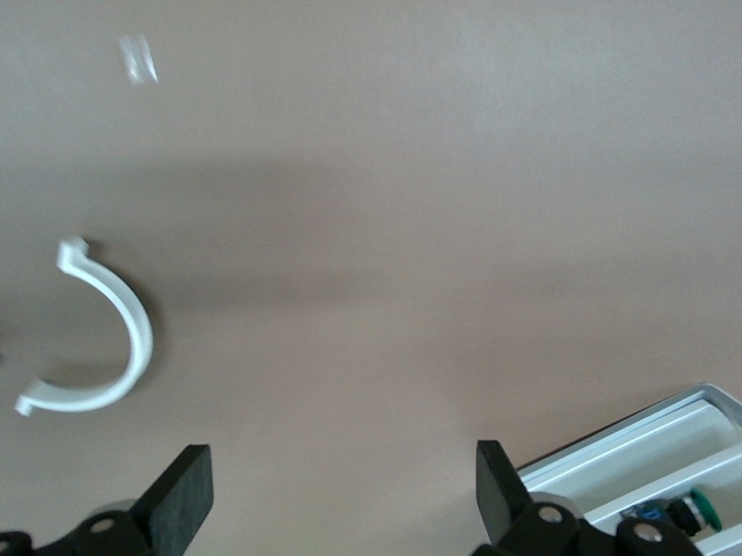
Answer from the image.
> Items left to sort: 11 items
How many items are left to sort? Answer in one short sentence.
There are 11 items left to sort.
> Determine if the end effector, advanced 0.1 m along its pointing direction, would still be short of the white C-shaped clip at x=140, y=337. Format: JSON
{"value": true}
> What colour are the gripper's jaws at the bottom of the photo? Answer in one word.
Black
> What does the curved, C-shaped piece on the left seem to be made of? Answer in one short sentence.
It seems to be made of plastic.
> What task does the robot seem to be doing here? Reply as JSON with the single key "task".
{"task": "picking up loose items from the surface, perhaps to put them in the tray"}
